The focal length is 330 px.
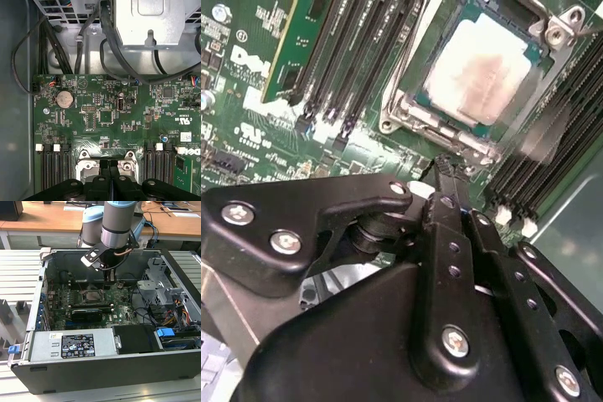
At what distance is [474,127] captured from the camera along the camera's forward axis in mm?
180

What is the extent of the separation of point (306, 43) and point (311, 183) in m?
0.091

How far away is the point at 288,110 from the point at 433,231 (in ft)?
0.411

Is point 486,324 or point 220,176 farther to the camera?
point 220,176

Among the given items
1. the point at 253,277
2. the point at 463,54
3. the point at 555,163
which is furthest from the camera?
the point at 555,163

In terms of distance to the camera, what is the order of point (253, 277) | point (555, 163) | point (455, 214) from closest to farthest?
point (253, 277) → point (455, 214) → point (555, 163)

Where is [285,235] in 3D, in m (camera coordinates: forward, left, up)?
(0.072, 0.025, -0.007)

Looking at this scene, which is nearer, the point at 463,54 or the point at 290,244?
the point at 290,244

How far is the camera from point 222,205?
7.1 cm

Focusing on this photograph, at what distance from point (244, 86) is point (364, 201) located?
12.1cm

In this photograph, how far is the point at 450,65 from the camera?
6.38 inches

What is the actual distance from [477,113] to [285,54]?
9.6 centimetres

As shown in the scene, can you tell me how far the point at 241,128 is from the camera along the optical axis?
18.8 centimetres

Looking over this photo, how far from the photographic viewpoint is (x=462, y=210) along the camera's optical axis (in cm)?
13.1

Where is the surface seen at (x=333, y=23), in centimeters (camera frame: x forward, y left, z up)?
(15.8, 3.2, 8.4)

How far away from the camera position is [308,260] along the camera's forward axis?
0.231 ft

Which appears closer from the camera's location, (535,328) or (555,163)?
(535,328)

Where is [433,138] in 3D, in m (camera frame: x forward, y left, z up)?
(0.185, -0.018, 0.035)

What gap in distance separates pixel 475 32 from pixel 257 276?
0.474ft

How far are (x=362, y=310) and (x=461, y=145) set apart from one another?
0.137 meters

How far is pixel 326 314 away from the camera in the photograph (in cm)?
6.3

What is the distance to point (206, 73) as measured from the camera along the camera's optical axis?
0.173 meters

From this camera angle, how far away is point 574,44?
16.2cm
